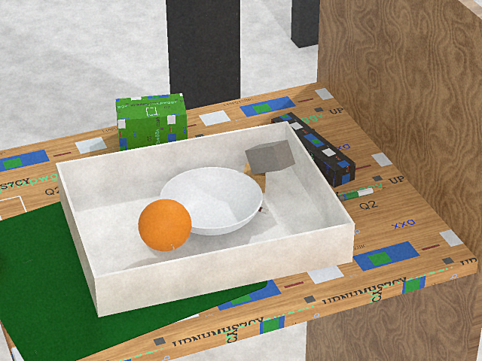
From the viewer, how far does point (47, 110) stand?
3.58 meters

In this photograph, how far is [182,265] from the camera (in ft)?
5.45

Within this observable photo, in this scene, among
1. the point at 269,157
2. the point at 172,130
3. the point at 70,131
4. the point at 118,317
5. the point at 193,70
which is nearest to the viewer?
the point at 118,317

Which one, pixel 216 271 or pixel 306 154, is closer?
pixel 216 271

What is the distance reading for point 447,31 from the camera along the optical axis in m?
1.70

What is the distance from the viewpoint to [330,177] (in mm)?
1919

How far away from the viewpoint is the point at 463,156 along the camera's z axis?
1.74 m

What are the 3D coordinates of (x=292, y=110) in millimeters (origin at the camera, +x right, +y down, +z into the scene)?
(96, -129, 2120)

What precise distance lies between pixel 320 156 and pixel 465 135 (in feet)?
0.98

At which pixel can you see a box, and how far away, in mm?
(321, 152), 1947 mm

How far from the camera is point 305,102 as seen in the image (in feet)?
7.03

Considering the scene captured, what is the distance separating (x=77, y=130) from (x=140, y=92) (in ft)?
0.93

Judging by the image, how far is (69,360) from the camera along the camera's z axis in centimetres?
159.4

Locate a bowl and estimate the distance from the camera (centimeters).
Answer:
(215, 198), 188.3 centimeters

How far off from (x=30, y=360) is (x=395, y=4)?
80.0 cm

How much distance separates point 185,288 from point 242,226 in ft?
0.52

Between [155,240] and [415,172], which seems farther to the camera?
[415,172]

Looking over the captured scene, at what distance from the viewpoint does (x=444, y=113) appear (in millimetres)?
1766

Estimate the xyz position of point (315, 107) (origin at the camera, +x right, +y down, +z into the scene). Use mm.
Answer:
(138, -136, 2128)
